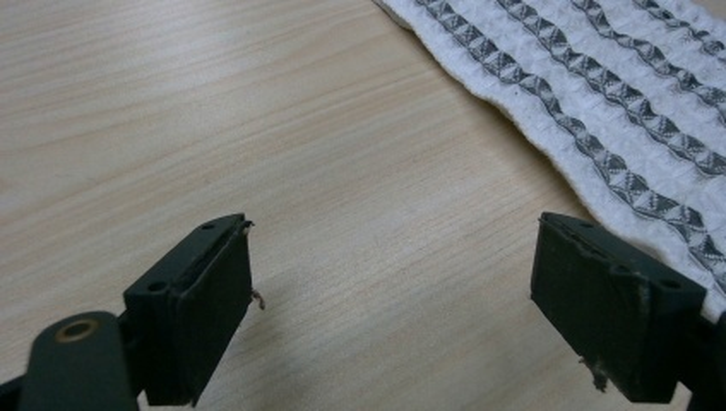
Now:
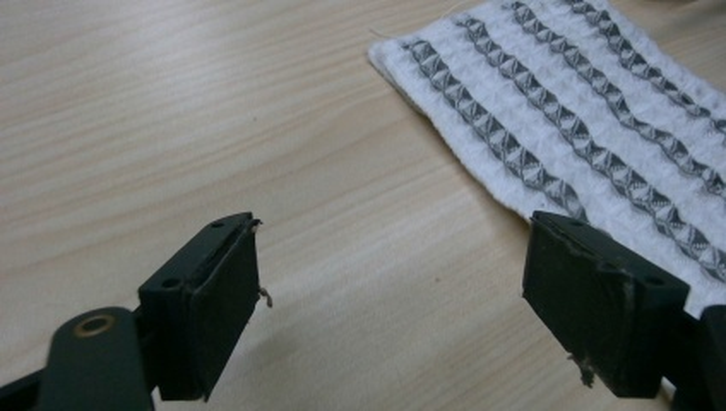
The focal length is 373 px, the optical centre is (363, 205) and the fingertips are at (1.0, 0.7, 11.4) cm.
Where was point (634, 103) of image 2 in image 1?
[614, 18]
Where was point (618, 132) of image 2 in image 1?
[597, 41]
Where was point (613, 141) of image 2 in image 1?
[591, 47]
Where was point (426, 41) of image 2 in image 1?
out of view
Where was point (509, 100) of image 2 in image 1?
[490, 13]
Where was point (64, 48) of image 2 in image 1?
out of view
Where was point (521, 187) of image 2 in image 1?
[498, 82]
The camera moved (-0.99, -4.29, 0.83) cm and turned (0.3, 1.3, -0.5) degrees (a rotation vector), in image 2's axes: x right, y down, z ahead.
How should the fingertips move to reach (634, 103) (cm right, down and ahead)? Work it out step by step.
In image 1: (614, 18)
Lens distortion: small
With the camera's turn undone = (614, 18) rotated by (-0.3, -1.3, 0.5) degrees = (603, 25)
Shift in y = 25 - 103 = -78 px
Pixels from centre = 25 - 205 = -180 px
Depth = (focal length * move down - pixels from centre * move ahead) / shift = (373 * (-4.29) - (-180) * 0.83) / (-78) = (-1600.17 - (-149.4)) / (-78) = -1450.77 / (-78) = 18.6 cm
Right of the camera ~ 13.7 cm
Down from the camera ~ -5.2 cm
Offset = (right, down, depth) - fingertips = (13.7, -5.2, 18.6) - (1.0, 0.7, 11.4) = (12.7, -5.9, 7.2) cm
Is that point where the fingertips would close? no
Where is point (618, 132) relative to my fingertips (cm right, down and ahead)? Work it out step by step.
In image 1: (597, 41)
Lens distortion: small
With the camera's turn undone = (597, 41) rotated by (-0.3, -1.3, 0.5) degrees = (586, 48)
Shift in y = 48 - 132 = -84 px
Pixels from centre = 48 - 205 = -157 px
Depth = (focal length * move down - pixels from centre * move ahead) / shift = (373 * (-4.29) - (-157) * 0.83) / (-84) = (-1600.17 - (-130.31)) / (-84) = -1469.86 / (-84) = 17.5 cm
Right of the camera ~ 12.1 cm
Down from the camera ~ -3.5 cm
Offset = (right, down, depth) - fingertips = (12.1, -3.5, 17.5) - (1.0, 0.7, 11.4) = (11.1, -4.2, 6.1) cm
Is that point where the fingertips would close? no
